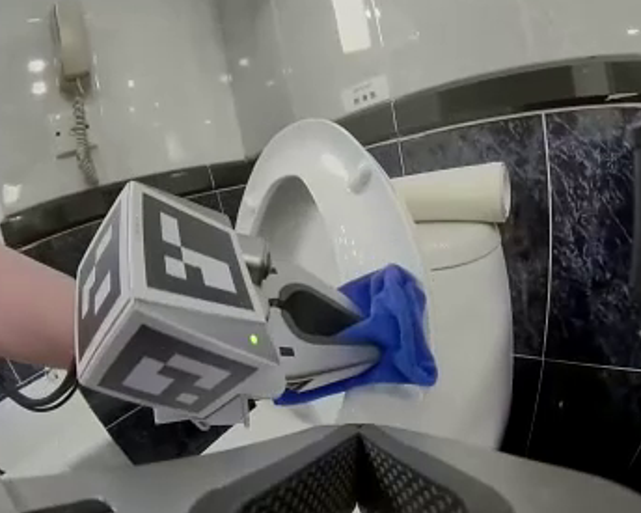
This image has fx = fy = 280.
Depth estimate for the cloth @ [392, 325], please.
Approx. 202 millimetres
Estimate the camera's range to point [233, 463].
Approx. 68 millimetres
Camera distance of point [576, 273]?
Approx. 314 millimetres
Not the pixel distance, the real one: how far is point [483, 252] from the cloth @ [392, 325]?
Approx. 200 millimetres
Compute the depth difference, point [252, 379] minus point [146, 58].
Approx. -445 millimetres
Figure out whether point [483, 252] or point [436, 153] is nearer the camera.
Point [483, 252]
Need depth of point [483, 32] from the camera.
Approx. 307 millimetres
